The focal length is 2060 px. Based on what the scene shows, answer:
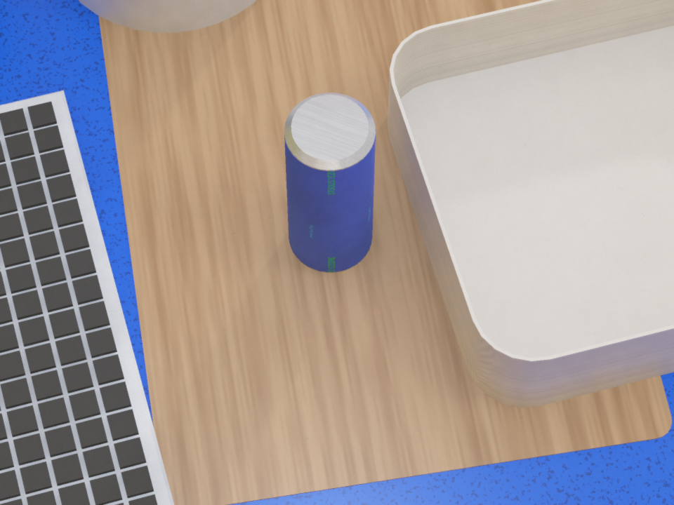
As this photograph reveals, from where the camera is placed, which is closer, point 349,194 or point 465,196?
point 349,194

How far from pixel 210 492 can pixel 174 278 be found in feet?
0.480

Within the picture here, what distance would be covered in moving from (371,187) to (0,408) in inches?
10.20

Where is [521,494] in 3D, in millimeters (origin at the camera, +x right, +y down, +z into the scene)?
(110, 144, 1230)

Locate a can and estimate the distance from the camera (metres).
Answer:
(330, 181), 1.196 metres

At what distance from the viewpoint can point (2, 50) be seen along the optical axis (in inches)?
54.42

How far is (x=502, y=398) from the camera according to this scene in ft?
4.105

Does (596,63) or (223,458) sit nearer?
(223,458)

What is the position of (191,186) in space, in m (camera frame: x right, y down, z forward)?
(-0.094, -0.042, 1.331)

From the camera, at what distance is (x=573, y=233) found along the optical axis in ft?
4.300

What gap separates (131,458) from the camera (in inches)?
48.14

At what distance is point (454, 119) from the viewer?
4.434 ft

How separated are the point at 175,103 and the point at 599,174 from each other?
0.282 m

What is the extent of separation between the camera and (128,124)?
4.440 ft

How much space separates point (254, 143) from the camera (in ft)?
4.417

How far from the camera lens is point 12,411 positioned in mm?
1237

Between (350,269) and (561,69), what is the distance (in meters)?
0.205

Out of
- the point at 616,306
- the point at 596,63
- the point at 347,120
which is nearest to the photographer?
the point at 347,120
